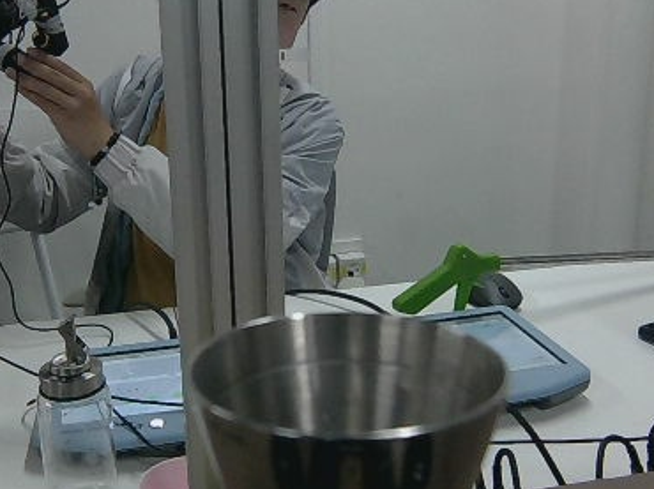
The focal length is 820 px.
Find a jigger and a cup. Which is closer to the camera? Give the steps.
Jigger: at (311, 456), depth ≈ 13.9 cm
Cup: at (163, 486), depth ≈ 66.1 cm
Depths: 13.9 < 66.1
Closer: jigger
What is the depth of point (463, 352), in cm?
19.1
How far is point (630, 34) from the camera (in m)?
2.289
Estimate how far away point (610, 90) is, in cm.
234.4
